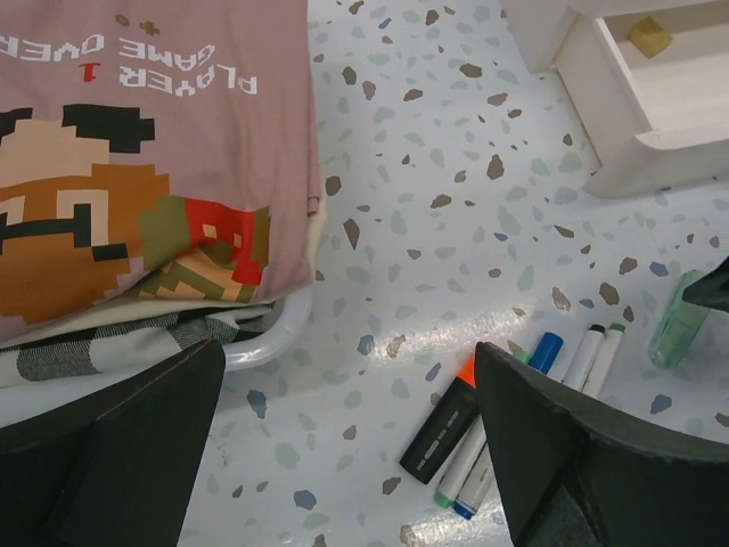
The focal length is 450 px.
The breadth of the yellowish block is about 3 centimetres.
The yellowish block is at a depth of 40 centimetres.
